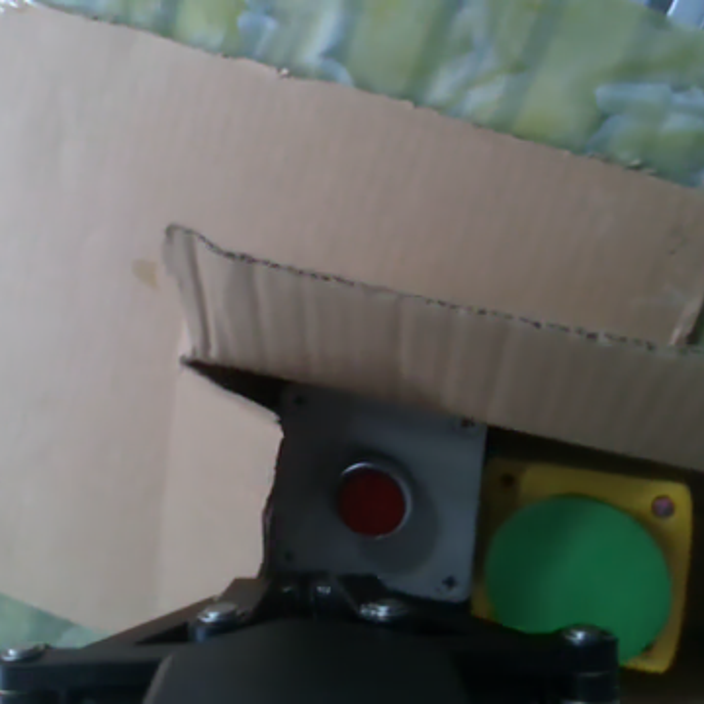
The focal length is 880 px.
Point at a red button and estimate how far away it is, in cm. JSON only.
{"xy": [368, 491], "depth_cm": 28.7}
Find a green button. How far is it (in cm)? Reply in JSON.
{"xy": [573, 560], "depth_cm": 28.7}
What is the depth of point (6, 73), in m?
0.404
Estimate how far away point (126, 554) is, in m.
0.424
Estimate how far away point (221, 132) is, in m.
0.386
